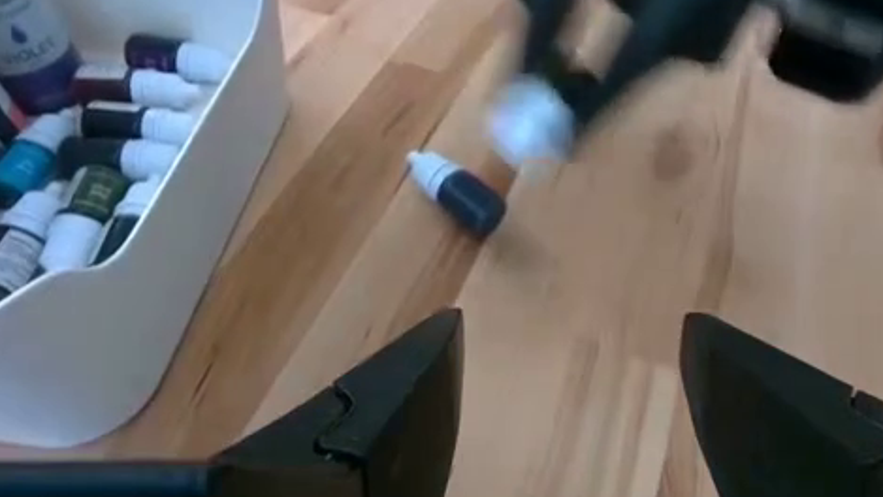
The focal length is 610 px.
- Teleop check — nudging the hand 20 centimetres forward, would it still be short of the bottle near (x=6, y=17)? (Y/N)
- N
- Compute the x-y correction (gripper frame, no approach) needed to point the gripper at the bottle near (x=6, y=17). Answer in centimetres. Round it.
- left: 21 centimetres, up: 6 centimetres
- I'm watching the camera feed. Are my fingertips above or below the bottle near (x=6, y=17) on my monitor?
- below
